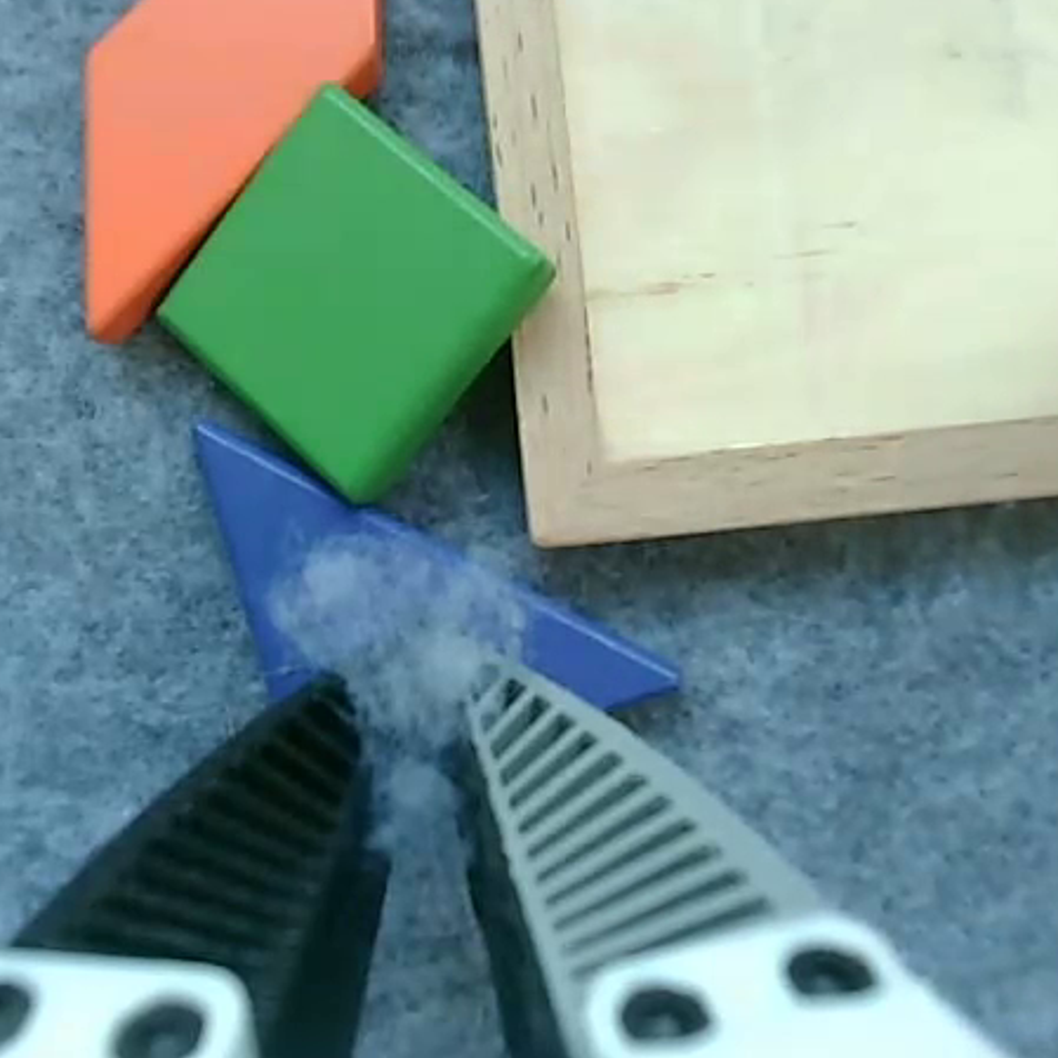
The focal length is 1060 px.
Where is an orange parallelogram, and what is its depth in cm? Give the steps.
Pixel: (222, 109)
Endpoints: (122, 16), (262, 156)
Span in pixels = √((262 - 122)² + (156 - 16)²) = 198 px
Physical span ≈ 2.5 cm
Depth = focal length · physical span / span in pixels = 1060 · 2.5 / 198 = 13.4 cm
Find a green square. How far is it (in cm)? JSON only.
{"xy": [354, 286], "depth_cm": 11.9}
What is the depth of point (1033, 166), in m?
0.13
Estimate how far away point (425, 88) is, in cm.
13.5
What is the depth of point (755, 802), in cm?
12.7
